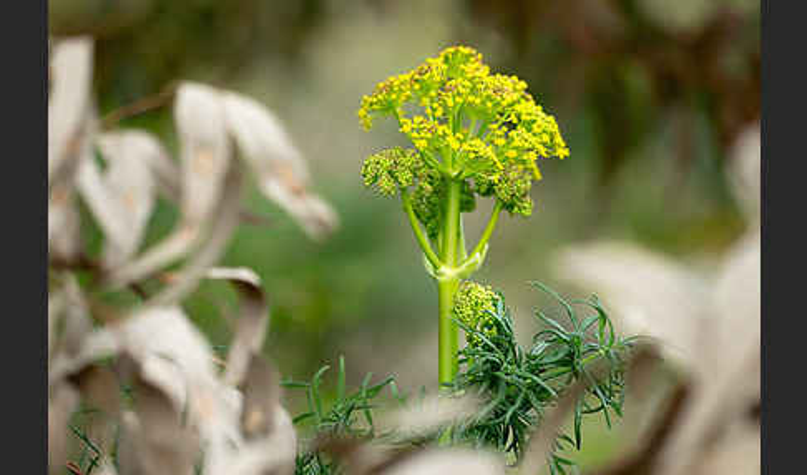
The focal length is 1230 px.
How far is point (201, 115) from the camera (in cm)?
49.4
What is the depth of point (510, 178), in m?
0.644
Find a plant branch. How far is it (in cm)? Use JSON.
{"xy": [419, 231], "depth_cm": 65.4}
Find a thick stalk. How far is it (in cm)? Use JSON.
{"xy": [449, 286], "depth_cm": 65.1}
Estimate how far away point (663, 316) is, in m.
0.422
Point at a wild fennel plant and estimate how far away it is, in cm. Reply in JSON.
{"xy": [459, 163], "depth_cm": 64.3}
